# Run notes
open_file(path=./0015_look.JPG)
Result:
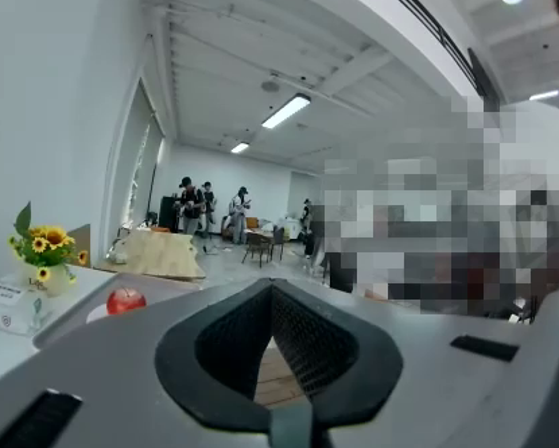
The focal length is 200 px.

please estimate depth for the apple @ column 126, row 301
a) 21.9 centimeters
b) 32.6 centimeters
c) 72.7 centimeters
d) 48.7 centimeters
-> b
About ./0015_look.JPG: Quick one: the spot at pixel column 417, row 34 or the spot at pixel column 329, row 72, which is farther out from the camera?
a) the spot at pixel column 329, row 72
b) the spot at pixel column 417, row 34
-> a
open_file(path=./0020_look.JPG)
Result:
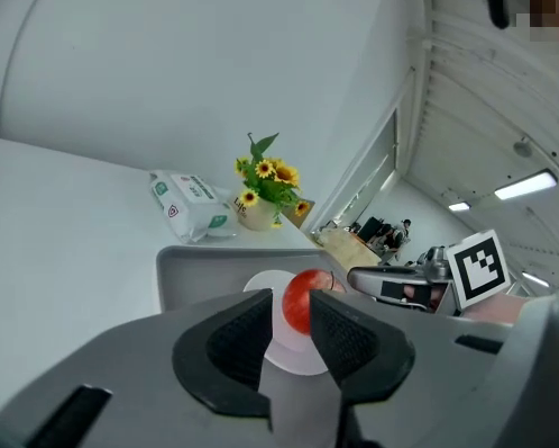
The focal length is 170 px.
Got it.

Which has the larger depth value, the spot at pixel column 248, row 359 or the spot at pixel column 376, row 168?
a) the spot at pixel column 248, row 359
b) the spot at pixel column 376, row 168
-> b
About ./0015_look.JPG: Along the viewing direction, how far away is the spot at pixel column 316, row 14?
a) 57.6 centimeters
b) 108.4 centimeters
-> b
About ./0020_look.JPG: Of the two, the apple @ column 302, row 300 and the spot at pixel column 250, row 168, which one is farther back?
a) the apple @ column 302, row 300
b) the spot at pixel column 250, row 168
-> b
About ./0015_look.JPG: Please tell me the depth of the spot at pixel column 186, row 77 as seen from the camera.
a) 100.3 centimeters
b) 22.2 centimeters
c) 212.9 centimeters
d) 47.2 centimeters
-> c
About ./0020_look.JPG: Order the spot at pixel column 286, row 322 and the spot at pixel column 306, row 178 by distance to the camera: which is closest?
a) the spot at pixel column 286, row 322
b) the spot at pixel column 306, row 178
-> a
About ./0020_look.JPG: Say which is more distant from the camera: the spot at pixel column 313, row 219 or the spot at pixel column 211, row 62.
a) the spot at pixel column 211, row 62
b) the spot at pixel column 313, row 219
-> b
